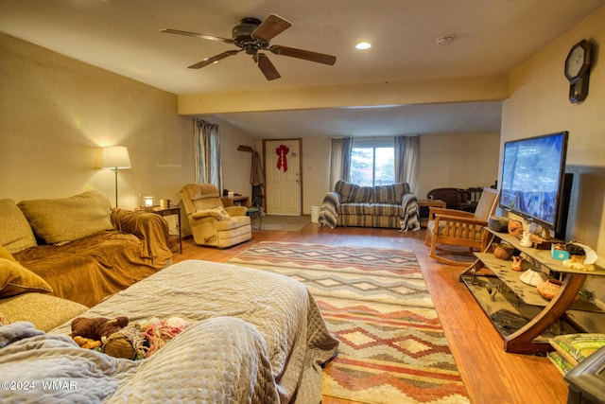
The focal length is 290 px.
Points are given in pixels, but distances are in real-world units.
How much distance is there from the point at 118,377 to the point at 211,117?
16.8 ft

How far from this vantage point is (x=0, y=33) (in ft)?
7.77

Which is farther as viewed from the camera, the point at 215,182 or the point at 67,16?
the point at 215,182

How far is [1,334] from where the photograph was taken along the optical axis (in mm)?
740

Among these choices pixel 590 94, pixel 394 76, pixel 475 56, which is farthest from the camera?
pixel 394 76

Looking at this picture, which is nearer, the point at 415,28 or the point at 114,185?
the point at 415,28

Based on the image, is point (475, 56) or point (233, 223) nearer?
point (475, 56)

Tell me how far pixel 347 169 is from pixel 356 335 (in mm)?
5191

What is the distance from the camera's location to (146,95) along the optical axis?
12.7 feet

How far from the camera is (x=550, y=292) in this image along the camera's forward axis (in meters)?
1.84

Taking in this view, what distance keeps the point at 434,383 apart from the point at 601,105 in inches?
84.1

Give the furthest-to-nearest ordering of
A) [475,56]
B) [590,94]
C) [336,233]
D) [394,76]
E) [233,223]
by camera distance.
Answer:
[336,233], [233,223], [394,76], [475,56], [590,94]

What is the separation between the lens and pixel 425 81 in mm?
3602

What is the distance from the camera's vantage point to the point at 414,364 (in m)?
1.66

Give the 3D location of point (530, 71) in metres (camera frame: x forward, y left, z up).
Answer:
(2.88, -2.30, 1.31)

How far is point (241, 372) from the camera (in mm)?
771

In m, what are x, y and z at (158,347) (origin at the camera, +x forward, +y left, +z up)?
(1.00, 0.50, -0.51)

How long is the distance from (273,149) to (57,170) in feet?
15.9

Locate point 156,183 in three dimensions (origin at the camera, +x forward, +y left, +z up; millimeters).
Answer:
(4105, 2094, 271)

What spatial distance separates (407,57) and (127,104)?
3.34m

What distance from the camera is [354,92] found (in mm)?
3834

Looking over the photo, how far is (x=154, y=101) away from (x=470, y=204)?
604cm

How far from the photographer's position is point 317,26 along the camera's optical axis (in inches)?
88.5
